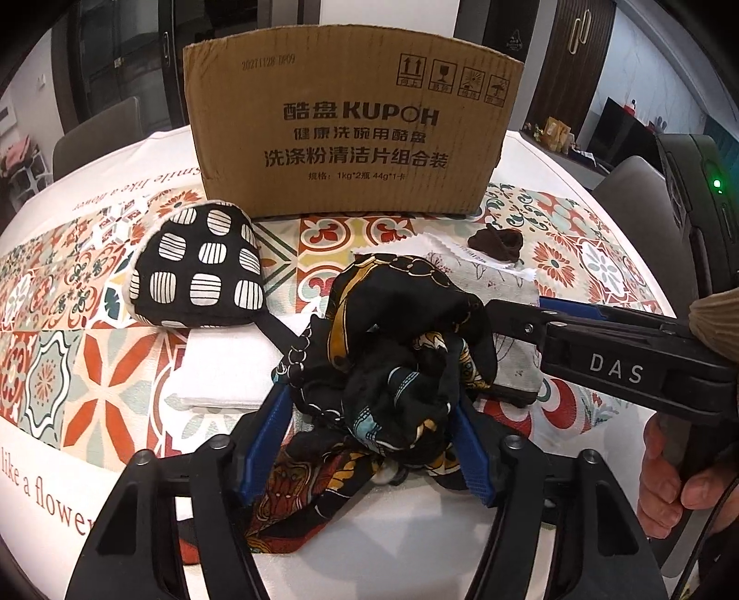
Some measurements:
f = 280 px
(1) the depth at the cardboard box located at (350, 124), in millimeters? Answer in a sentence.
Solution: The estimated depth of the cardboard box located at (350, 124) from the camera is 156 millimeters.
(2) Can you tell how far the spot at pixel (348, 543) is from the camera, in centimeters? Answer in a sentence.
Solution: From the viewpoint of this photo, the spot at pixel (348, 543) is 9.9 centimeters away.
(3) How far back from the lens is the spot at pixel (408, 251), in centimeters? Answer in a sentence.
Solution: The distance between the lens and the spot at pixel (408, 251) is 19.6 centimeters.
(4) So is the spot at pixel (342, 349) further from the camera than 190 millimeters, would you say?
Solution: no
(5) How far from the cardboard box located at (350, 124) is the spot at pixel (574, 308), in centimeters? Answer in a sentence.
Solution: The Euclidean distance from the spot at pixel (574, 308) to the cardboard box located at (350, 124) measures 18.9 centimeters.
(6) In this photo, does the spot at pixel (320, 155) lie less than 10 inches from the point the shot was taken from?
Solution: yes
